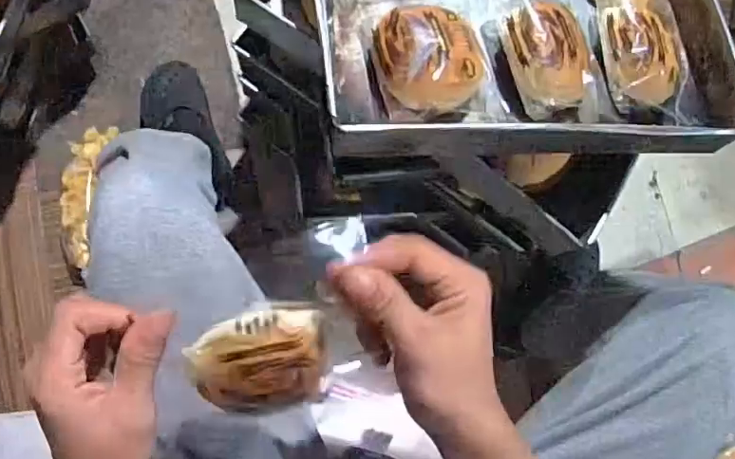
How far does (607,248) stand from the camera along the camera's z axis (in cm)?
102.3

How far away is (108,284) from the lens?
1.403 feet

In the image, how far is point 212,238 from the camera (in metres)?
0.483

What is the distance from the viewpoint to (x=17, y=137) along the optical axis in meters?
0.903

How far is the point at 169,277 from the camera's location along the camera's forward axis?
16.86 inches

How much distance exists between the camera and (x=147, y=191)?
1.514 feet

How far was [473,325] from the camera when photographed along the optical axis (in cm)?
33.7

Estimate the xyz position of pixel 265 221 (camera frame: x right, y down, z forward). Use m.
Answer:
(-0.176, -0.014, 0.999)

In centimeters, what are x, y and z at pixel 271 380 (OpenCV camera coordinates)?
(-5.6, 9.2, 34.4)

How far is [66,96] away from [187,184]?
63.1 centimetres

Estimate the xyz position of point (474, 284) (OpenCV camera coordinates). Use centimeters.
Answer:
(6.5, 3.3, 34.7)

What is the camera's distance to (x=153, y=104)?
932 mm

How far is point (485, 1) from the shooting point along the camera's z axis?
0.522 meters
